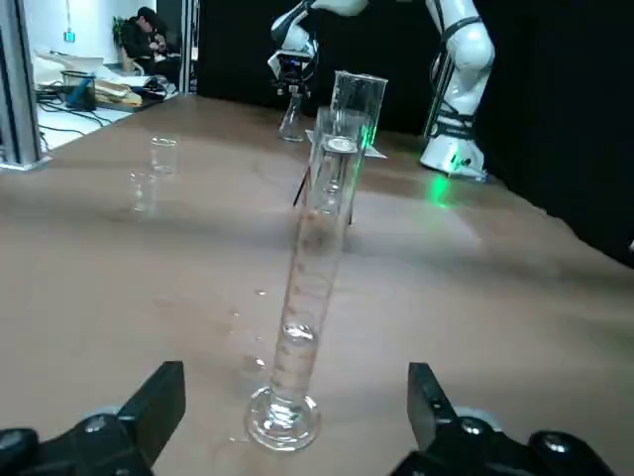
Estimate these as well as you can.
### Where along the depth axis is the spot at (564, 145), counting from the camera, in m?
0.990

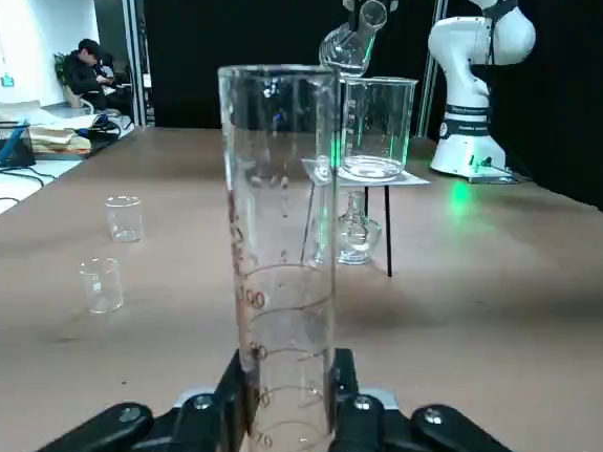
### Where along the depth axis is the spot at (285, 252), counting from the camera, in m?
0.111

